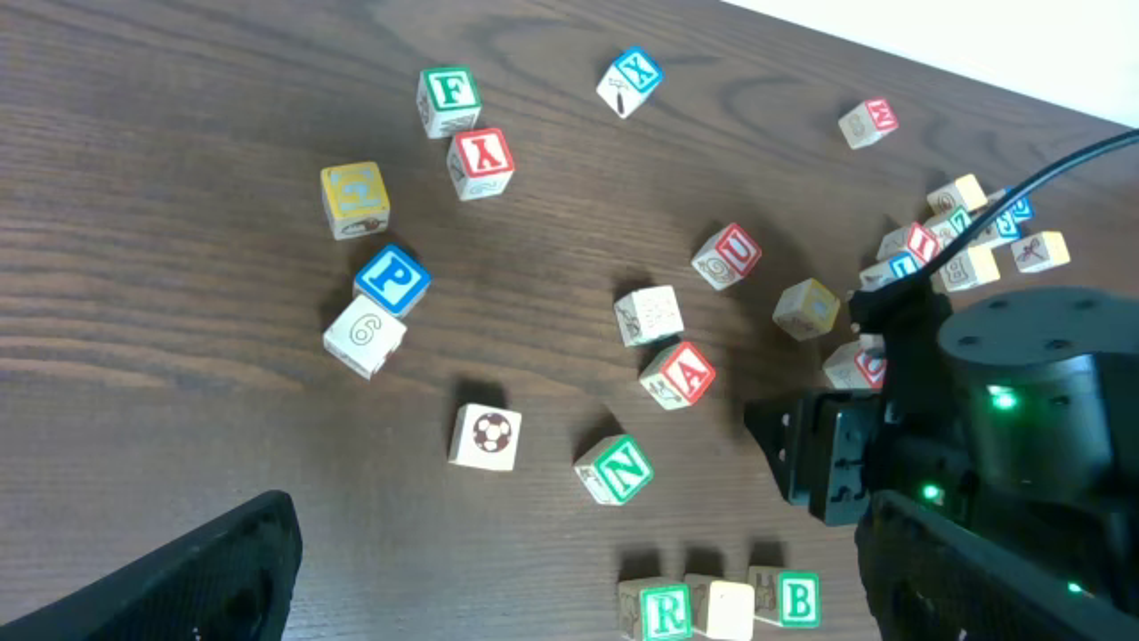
Suppose the picture is shown in a mirror. Does the white-faced cube seen at column 365, row 332 then appear on the right? Answer in JSON.

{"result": "yes"}

If this photo were flipped top to bottom, would the pale cube seen at column 730, row 255 appear to the right or left of the pale block seen at column 488, row 426? Answer in JSON.

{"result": "right"}

Sorting detections by x descending, would the white-faced cube seen at column 365, row 332 come after or before an object sitting exactly at the image centre? Answer in JSON.

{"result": "after"}

Shifting my gaze from the pale cube seen at column 730, row 255 to the pale block seen at column 488, row 426 in this shot, do my eyes move left or right? Answer in JSON.

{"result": "left"}

